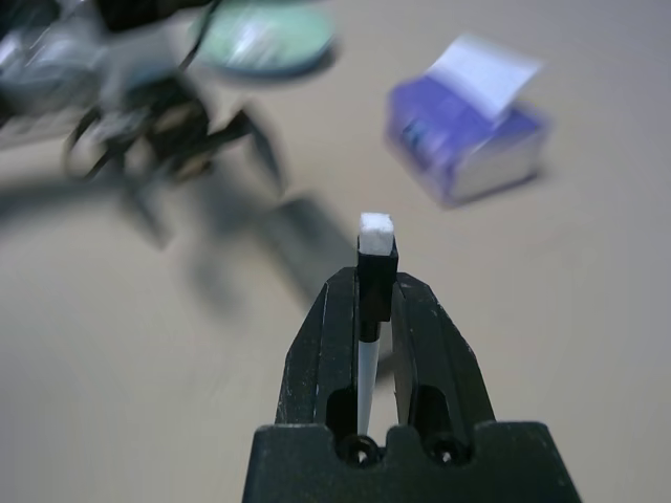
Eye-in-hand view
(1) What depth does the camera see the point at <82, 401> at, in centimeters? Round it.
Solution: Around 24 cm.
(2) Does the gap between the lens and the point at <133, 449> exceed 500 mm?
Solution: No.
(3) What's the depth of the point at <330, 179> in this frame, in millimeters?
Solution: Around 386 mm.
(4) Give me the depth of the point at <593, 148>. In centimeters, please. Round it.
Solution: Around 43 cm.
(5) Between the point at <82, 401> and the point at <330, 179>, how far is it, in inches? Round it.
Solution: Around 10 in.
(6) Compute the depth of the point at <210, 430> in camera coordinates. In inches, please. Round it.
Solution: Around 9 in.
